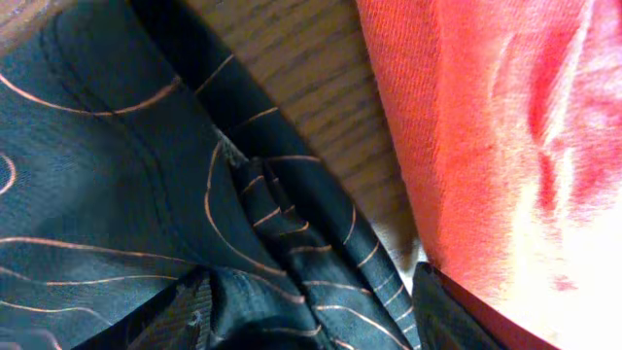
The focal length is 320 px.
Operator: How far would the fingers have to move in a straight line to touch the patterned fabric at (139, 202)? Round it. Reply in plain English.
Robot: I'd put it at 5 cm.
